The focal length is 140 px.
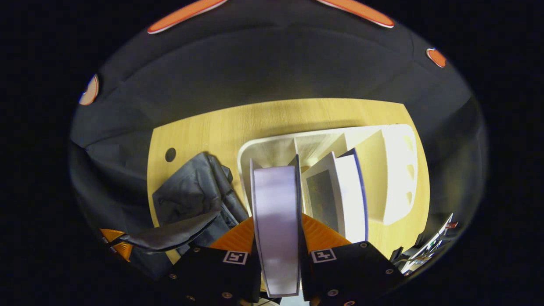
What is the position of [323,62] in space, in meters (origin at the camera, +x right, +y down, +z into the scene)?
(0.109, -0.224, 0.227)

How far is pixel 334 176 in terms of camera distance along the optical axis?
14.0cm

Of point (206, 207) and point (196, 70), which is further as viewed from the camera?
point (206, 207)

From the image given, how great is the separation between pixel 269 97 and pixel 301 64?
178mm

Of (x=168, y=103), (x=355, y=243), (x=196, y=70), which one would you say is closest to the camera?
(x=355, y=243)

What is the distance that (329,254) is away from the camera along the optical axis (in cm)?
5.7

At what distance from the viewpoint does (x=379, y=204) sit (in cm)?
20.8

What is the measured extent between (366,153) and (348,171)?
0.173m

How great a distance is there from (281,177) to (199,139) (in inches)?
15.07

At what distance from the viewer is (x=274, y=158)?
29.2 cm

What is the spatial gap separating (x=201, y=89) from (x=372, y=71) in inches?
17.51

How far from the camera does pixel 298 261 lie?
0.286 ft

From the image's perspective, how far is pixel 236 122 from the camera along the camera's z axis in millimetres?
420

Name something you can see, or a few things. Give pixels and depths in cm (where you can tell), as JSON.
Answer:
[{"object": "bin", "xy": [398, 172]}, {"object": "bag", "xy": [190, 194], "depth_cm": 31.1}]

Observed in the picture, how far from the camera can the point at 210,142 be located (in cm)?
40.4

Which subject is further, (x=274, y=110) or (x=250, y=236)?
(x=274, y=110)

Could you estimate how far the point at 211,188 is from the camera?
1.053 ft

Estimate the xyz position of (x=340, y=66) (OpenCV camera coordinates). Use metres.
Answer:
(0.156, -0.229, 0.238)
